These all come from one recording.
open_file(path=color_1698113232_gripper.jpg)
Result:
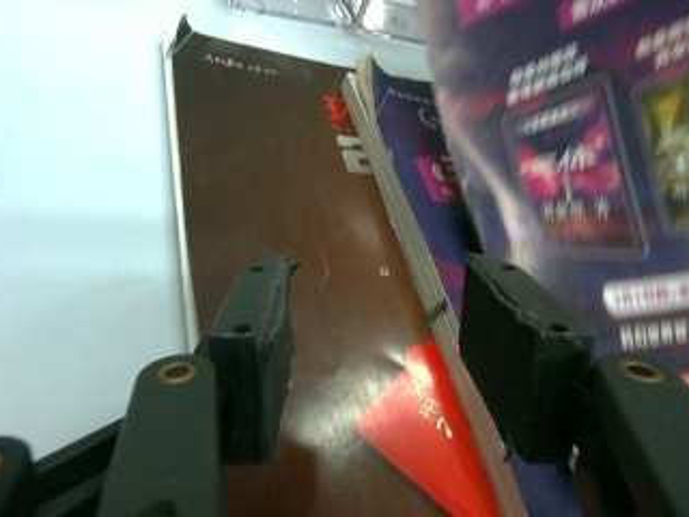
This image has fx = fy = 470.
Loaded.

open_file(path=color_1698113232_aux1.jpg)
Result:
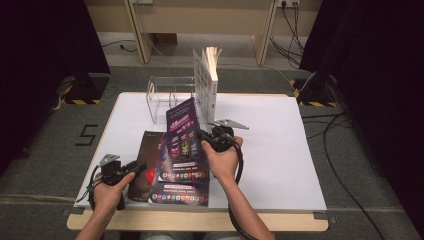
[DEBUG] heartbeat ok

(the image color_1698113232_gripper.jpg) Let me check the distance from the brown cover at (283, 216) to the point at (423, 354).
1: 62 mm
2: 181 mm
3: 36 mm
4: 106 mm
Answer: 1
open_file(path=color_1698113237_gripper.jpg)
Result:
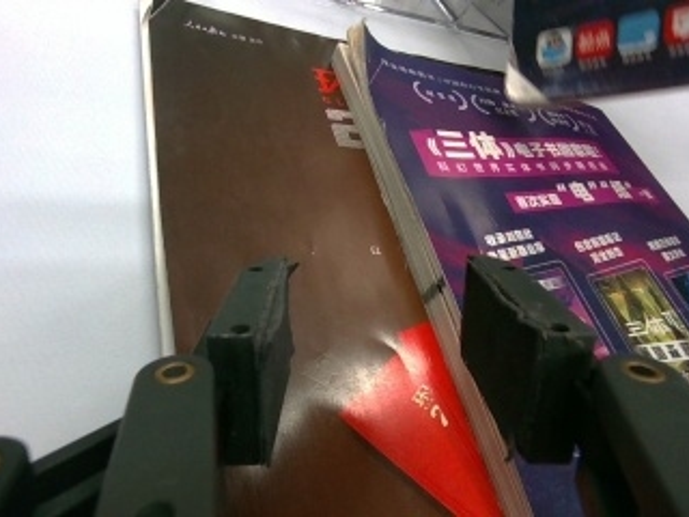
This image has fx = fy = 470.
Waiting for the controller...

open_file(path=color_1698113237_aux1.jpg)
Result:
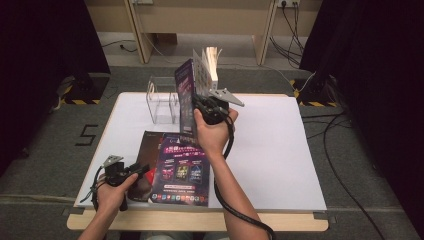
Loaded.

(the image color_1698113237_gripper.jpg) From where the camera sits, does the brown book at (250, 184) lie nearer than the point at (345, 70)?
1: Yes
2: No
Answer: 1
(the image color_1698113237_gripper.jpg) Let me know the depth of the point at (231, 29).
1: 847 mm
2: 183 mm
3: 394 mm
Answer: 2
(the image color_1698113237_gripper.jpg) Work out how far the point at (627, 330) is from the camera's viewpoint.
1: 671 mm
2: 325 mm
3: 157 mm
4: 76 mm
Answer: 3
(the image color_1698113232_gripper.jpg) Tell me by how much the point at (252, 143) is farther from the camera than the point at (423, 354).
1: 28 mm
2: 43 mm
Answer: 1
